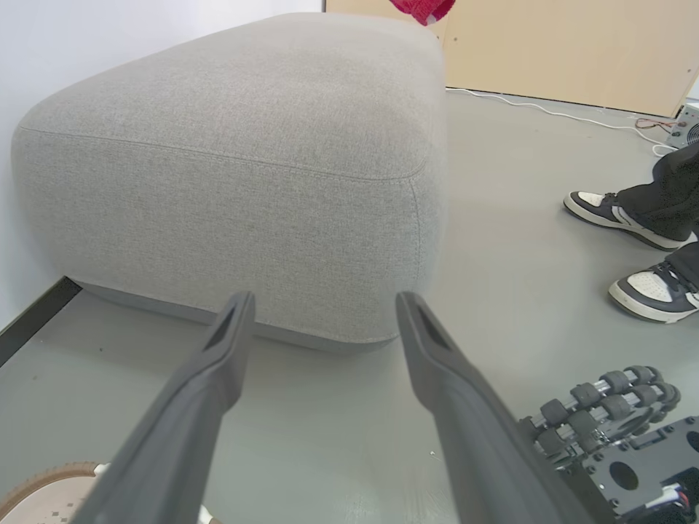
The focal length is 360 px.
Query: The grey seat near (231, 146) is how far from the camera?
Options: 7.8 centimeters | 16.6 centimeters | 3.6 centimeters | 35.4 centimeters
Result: 35.4 centimeters
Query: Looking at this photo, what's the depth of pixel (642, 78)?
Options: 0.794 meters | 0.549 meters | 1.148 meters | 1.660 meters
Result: 1.660 meters
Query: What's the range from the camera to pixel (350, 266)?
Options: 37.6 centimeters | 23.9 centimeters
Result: 37.6 centimeters
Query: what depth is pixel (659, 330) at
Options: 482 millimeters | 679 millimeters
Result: 679 millimeters
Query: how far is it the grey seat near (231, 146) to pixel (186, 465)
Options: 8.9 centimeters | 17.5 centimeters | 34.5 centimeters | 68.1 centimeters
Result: 34.5 centimeters
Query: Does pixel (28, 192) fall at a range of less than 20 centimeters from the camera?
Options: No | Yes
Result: No
